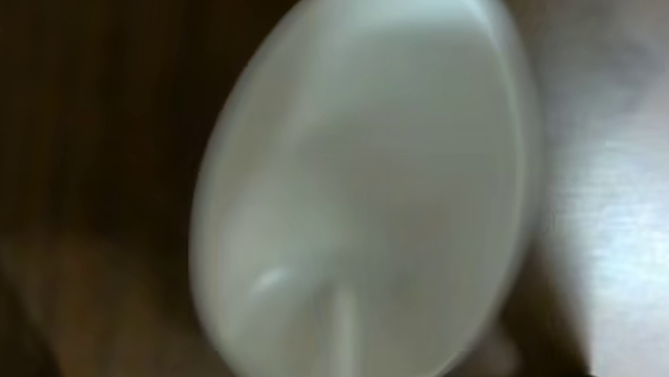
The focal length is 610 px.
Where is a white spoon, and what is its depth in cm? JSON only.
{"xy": [368, 187], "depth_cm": 7.3}
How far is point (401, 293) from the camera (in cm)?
8.0
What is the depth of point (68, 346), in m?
0.088
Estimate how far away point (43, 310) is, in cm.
8.6
